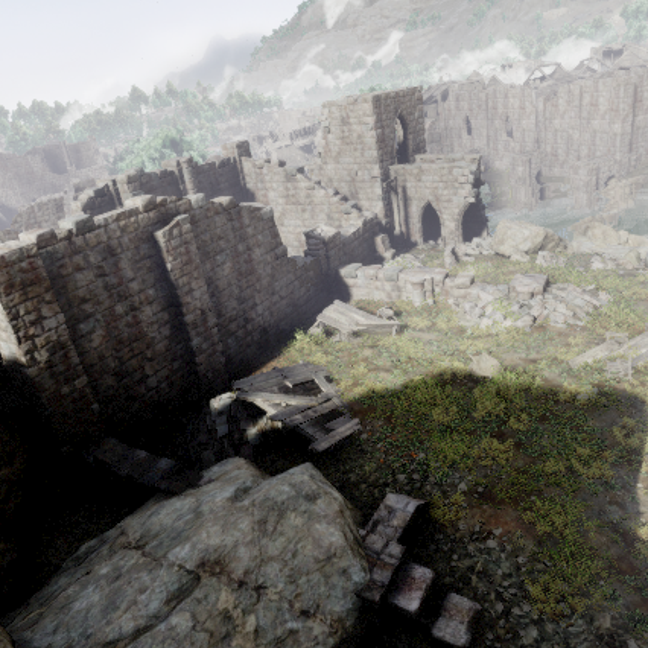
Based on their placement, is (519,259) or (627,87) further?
(627,87)

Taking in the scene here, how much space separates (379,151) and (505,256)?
35.7 ft

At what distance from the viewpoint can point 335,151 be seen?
32718 millimetres

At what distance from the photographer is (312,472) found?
11281mm

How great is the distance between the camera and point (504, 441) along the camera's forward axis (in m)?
13.2

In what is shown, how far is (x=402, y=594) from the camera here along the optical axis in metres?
9.10

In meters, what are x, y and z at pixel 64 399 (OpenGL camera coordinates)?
(-7.26, -2.06, -13.96)

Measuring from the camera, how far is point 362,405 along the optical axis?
1610 centimetres

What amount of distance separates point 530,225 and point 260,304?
1663 cm

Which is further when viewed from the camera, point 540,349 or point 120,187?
point 120,187

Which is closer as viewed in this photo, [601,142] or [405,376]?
[405,376]

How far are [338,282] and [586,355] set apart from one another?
41.1 feet

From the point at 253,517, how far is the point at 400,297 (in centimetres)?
1510

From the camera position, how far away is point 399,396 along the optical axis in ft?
53.0

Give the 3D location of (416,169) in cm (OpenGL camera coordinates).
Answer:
(593, 999, -3049)

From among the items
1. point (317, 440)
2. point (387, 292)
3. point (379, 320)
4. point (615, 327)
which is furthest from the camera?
point (387, 292)

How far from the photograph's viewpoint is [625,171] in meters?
45.2

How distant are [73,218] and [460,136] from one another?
63.5 metres

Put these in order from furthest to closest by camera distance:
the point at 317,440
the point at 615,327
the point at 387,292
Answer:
the point at 387,292
the point at 615,327
the point at 317,440

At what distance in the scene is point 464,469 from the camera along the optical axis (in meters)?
12.4

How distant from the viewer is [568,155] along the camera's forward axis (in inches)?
1971

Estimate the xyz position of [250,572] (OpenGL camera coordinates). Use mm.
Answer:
(-1332, -4478, -9248)

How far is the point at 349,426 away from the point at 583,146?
46.8m
